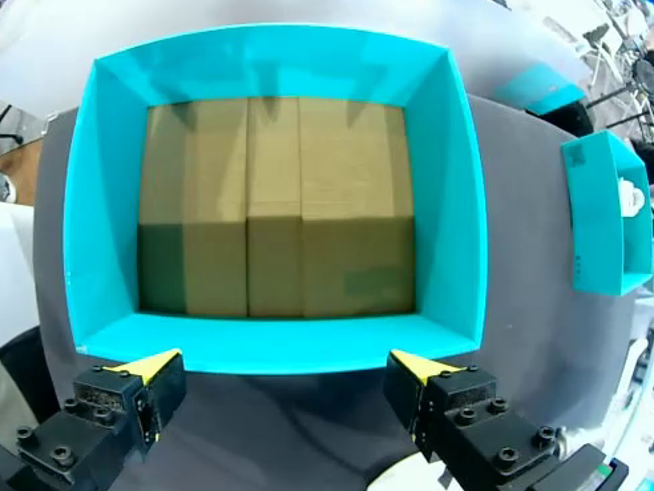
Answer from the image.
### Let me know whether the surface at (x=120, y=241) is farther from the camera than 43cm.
No

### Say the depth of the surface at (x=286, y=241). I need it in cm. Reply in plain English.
From where the picture was taken, the surface at (x=286, y=241) is about 33cm away.

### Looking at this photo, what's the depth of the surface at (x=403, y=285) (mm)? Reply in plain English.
In this image, the depth of the surface at (x=403, y=285) is roughly 348mm.

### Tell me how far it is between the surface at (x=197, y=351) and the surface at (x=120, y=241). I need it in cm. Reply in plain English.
Taking depth into account, the surface at (x=197, y=351) and the surface at (x=120, y=241) are 17cm apart.

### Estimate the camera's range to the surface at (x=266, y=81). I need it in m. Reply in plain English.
Looking through the camera, the surface at (x=266, y=81) is about 0.29m away.

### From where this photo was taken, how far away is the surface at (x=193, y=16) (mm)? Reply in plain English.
The estimated depth of the surface at (x=193, y=16) from the camera is 562mm.

